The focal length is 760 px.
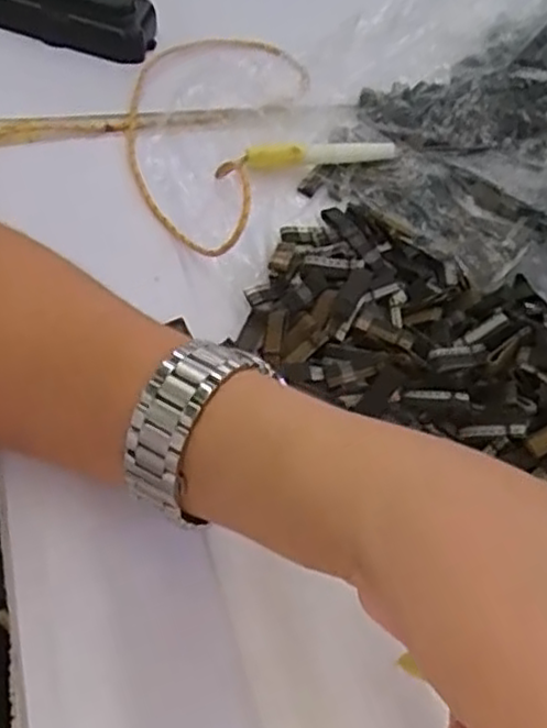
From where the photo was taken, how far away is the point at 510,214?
41.4 centimetres

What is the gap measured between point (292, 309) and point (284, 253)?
0.128ft

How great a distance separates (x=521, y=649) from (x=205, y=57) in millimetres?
387

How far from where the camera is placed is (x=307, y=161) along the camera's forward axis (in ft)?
1.386

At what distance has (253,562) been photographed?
27.4 cm

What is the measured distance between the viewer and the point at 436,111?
0.429 meters

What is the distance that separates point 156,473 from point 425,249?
0.218 m

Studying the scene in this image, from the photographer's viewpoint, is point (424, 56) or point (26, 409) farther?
point (424, 56)

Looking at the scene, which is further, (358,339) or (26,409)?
(358,339)

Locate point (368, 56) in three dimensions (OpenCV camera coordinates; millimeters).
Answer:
(55, -180, 450)

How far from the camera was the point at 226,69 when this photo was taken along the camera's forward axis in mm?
455

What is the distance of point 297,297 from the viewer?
364 mm

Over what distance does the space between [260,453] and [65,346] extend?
0.089 m

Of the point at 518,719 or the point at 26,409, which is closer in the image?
the point at 518,719

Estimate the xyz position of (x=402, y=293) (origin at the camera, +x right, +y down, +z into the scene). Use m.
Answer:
(0.064, -0.036, 0.386)

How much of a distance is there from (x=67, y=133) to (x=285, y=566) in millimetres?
268

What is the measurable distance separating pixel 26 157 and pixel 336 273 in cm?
18.3

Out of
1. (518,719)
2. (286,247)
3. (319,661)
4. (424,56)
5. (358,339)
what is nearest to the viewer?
(518,719)

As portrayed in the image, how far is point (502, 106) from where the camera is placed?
0.430 m

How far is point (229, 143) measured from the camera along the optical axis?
43.4 centimetres

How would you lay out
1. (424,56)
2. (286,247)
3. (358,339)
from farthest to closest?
(424,56)
(286,247)
(358,339)

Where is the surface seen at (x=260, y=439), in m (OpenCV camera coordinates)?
(-0.004, 0.023, 0.231)

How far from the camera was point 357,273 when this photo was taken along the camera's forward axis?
371 mm
